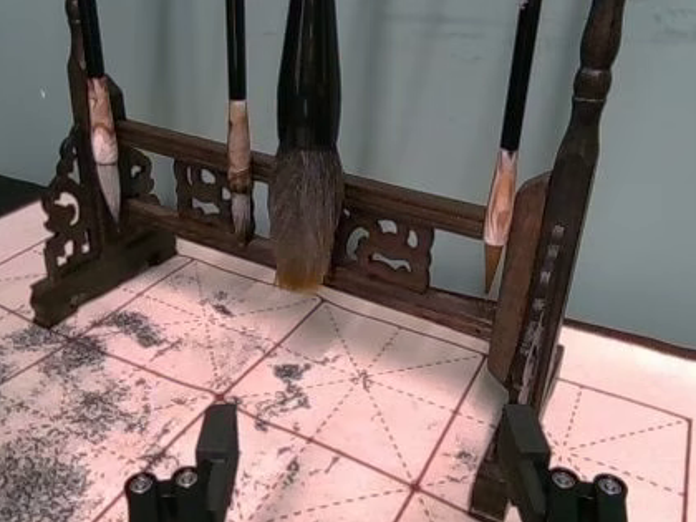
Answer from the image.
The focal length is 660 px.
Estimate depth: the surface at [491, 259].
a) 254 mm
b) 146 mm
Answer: a
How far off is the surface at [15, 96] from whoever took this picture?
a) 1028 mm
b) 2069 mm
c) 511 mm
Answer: c
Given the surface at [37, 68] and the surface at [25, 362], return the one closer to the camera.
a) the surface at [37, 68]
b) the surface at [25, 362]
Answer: b
